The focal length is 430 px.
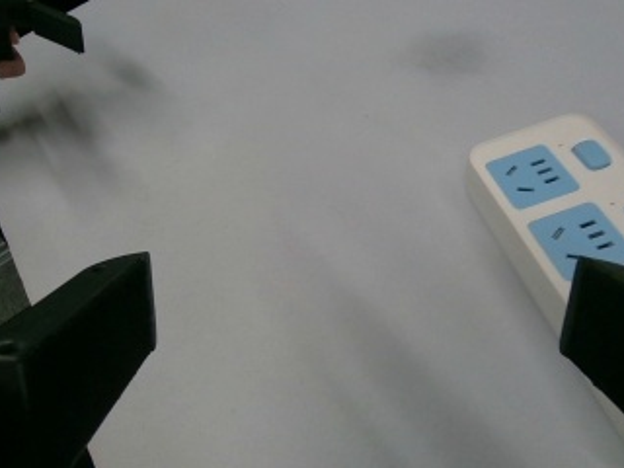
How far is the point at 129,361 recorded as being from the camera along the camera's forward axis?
0.082 m

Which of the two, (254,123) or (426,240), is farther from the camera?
(254,123)

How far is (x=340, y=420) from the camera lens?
0.201m

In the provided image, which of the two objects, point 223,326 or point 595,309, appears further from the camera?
point 223,326

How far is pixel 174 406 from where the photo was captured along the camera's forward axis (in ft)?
0.730

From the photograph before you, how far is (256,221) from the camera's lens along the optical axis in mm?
276

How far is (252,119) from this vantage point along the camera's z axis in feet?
1.082

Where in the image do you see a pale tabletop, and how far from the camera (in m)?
(291, 242), 0.261 m

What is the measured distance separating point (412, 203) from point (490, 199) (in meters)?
0.049

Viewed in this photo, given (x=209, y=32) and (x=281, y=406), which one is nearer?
(x=281, y=406)

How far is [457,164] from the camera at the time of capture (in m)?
0.264

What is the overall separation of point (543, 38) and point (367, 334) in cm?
25.5

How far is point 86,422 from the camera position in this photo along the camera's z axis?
0.070m

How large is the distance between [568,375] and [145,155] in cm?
31.5

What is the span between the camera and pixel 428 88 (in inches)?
12.02

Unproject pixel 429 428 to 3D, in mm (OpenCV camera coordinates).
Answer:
(53, 88, 191)

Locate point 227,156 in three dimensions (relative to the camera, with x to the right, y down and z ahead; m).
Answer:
(-0.063, -0.057, 0.314)

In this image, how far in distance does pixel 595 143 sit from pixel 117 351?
0.239 metres
